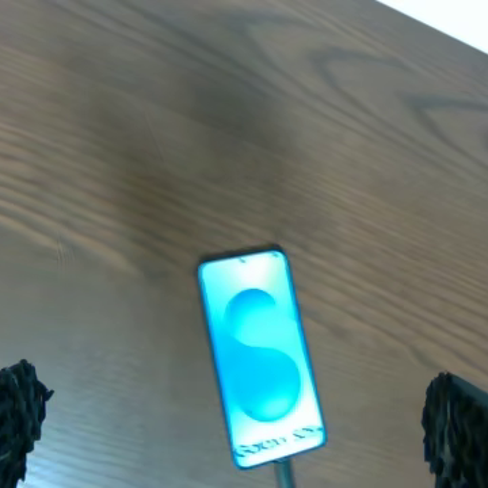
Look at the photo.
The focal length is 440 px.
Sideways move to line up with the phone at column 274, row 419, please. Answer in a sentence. To line the gripper up with the phone at column 274, row 419, it needs to move 1.2in right.
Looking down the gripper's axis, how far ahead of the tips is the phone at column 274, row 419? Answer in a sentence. The forward distance from the fingertips along the approach axis to the phone at column 274, row 419 is 6.6in.
